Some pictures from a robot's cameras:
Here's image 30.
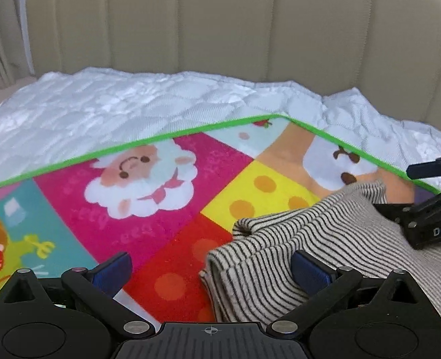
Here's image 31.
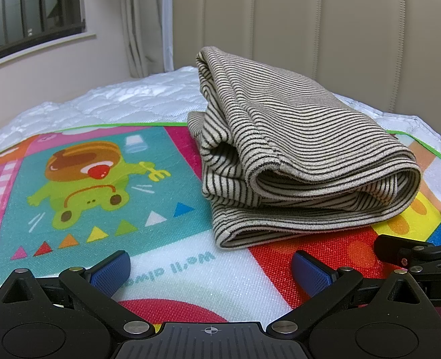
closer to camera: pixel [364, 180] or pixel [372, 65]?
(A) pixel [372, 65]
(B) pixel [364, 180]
(B) pixel [364, 180]
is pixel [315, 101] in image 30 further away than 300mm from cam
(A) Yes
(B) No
(A) Yes
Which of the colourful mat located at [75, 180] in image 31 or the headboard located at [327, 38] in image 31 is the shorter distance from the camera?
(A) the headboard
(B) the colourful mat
(B) the colourful mat
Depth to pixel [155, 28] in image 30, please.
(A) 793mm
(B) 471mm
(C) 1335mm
(B) 471mm
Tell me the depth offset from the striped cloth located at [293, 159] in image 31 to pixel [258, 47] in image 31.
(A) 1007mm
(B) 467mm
(B) 467mm
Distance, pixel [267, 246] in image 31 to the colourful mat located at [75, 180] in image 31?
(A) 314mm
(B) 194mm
(B) 194mm
